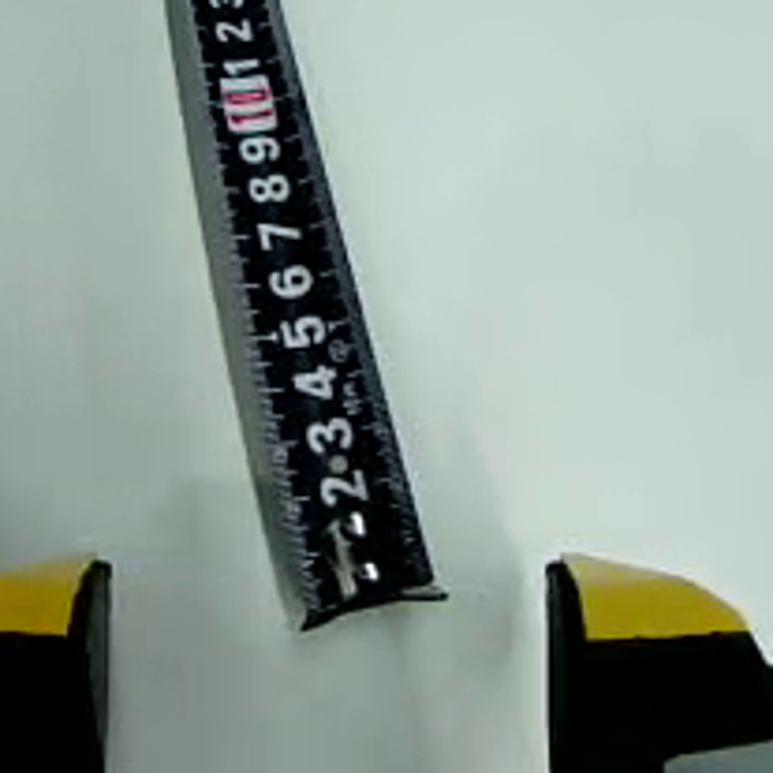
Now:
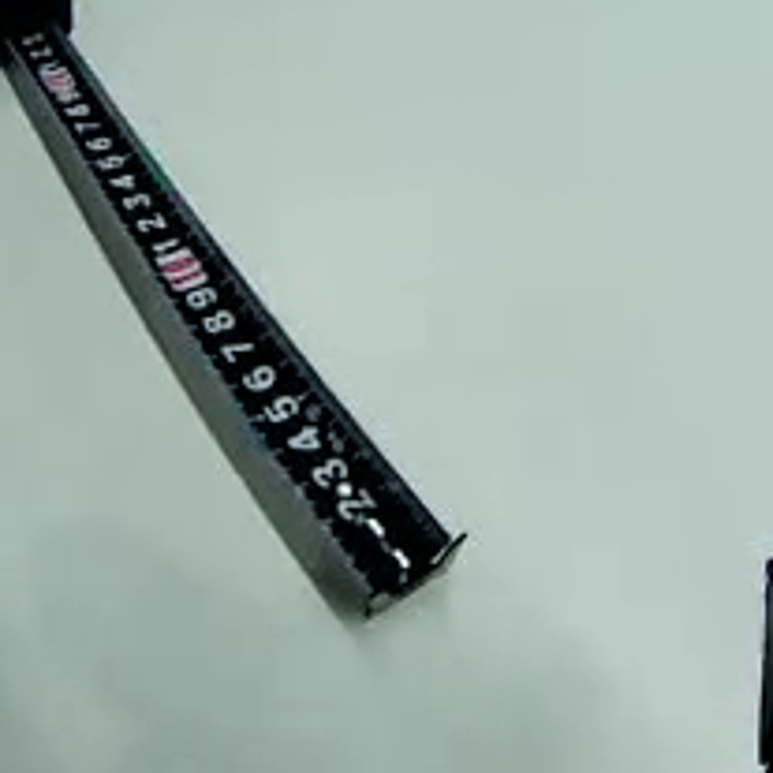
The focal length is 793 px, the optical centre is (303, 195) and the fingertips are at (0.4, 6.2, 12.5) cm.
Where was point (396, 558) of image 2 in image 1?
[362, 573]
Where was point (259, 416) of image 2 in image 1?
[272, 334]
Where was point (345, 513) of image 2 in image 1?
[327, 495]
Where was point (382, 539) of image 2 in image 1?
[354, 547]
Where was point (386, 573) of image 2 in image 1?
[339, 594]
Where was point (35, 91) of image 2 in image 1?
out of view
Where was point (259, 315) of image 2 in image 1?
[319, 196]
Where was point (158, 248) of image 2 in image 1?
[230, 67]
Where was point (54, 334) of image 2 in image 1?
[84, 141]
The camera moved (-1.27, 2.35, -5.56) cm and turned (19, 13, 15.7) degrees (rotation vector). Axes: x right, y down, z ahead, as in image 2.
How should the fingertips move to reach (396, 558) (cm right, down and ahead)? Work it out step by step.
Same point in image 1: (362, 573)
Lens distortion: large, but it has little effect on this depth
With the camera's turn undone = (362, 573) rotated by (-19, -13, -15.7) degrees = (342, 951)
Shift in y = 951 − 558 = 393 px
Pixels from centre = 951 − 195 = 756 px
Depth = (focal length × move down − pixels from centre × move ahead) / shift = (793 × 2.35 − 756 × (-5.56)) / 393 = (1863.55 − (-4203.36)) / 393 = 6066.91 / 393 = 15.4 cm
Right of the camera ≈ 2.0 cm
Down from the camera ≈ 7.6 cm
Offset = (right, down, depth) − fingertips = (2.0, 7.6, 15.4) − (0.4, 6.2, 12.5) = (1.6, 1.4, 2.9) cm
Would closing now pinch that exact spot? no
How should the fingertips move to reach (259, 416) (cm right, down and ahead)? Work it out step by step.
Same point in image 1: (272, 334)
Lens distortion: small
With the camera's turn undone = (272, 334) rotated by (-19, -13, -15.7) degrees = (158, 672)
Shift in y = 672 − 416 = 256 px
Pixels from centre = 672 − 195 = 477 px
Depth = (focal length × move down − pixels from centre × move ahead) / shift = (793 × 2.35 − 477 × (-5.56)) / 256 = (1863.55 − (-2652.12)) / 256 = 4515.67 / 256 = 17.6 cm
Right of the camera = (x − centre x) × depth / focal length = (259 − 303) × 17.6 / 793 = -1.0 cm
Down from the camera = (y − centre y) × depth / focal length = (416 − 195) × 17.6 / 793 = 4.9 cm
Offset = (right, down, depth) − fingertips = (-1.0, 4.9, 17.6) − (0.4, 6.2, 12.5) = (-1.4, -1.3, 5.1) cm
Would closing now pinch that exact spot? no
